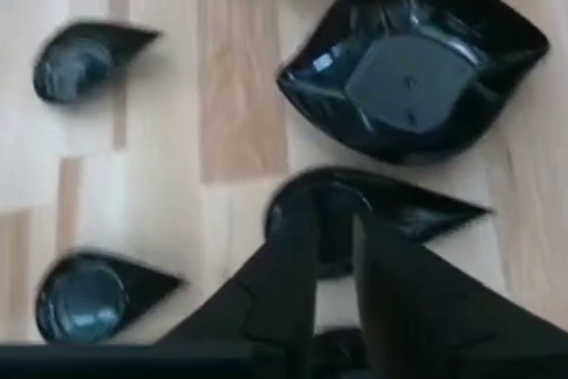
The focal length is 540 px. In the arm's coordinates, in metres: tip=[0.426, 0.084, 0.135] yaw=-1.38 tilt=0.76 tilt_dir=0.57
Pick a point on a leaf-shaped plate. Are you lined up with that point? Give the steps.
Leaf-shaped plate: pixel (414, 68)
Where the gripper would land if lowered straight down: (412, 283)
Gap right in the picture ≈ 0.012 m
Gap up in the picture ≈ 0.082 m
Picture right, in the arm's axes = (cos(yaw), sin(yaw)) = (cos(-1.38), sin(-1.38)) = (0.190, -0.982)
Picture up, in the arm's axes = (-sin(yaw), cos(yaw)) = (0.982, 0.190)
Move = gap right * picture right + gap up * picture up = 0.012 * (0.190, -0.982) + 0.082 * (0.982, 0.190) = (0.083, 0.004) m
New position = tip + move = (0.426, 0.084) + (0.083, 0.004) = (0.509, 0.088) m
Distance to move = sqrt(0.083^2 + 0.004^2) = 0.083 m
Lined up (within 0.02 m)? 0.083 >= 0.02, so no
